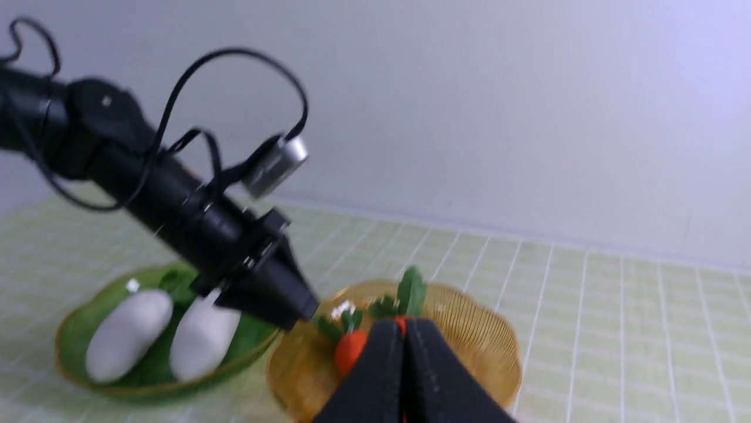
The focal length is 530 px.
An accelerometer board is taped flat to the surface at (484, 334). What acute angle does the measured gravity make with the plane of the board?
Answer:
48 degrees.
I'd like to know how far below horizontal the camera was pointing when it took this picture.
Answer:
24 degrees.
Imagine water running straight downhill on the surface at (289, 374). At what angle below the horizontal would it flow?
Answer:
46 degrees.
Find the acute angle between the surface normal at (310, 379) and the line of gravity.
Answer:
21 degrees.
